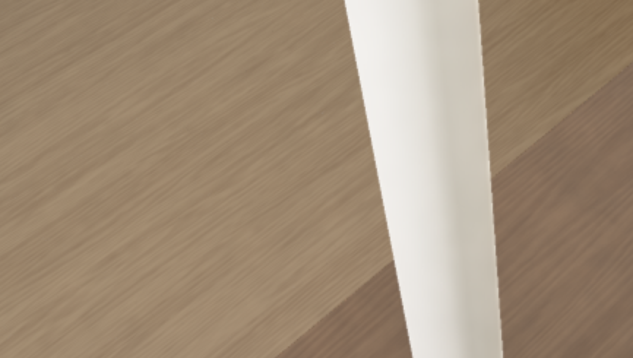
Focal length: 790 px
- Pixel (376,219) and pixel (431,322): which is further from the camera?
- Pixel (376,219)
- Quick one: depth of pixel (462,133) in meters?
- 0.298 metres
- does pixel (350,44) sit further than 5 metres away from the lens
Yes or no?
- No
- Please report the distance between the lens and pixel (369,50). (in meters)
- 0.280 metres
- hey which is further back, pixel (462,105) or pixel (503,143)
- Pixel (503,143)
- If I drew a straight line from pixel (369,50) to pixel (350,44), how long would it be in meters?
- 1.805 metres
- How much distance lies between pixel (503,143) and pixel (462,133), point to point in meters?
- 1.516 metres
